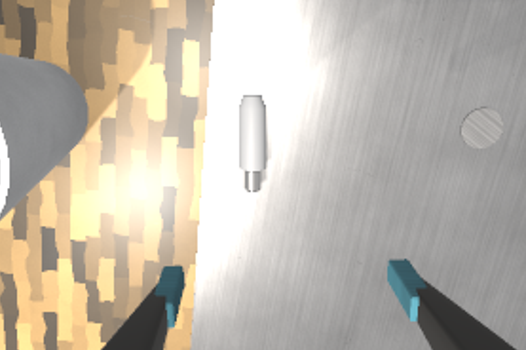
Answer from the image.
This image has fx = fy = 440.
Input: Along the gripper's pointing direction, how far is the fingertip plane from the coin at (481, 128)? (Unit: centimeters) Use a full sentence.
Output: Along where the gripper points, the separation between its tips and the coin at (481, 128) is 12.6 cm.
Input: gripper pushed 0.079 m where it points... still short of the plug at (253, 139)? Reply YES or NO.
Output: YES.
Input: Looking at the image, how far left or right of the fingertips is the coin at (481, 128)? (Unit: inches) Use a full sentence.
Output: Seen from the wrist camera, the coin at (481, 128) is offset from the fingertips by 4.8 in to the right.
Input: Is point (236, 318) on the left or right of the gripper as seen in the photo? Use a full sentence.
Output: Relative to the end effector, point (236, 318) falls on the left.
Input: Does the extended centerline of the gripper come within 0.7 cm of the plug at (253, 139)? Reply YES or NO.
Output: NO.
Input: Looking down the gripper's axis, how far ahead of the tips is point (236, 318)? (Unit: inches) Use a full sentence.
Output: Projected onto the approach axis, the distance from the fingertips to point (236, 318) comes to 5.0 in.
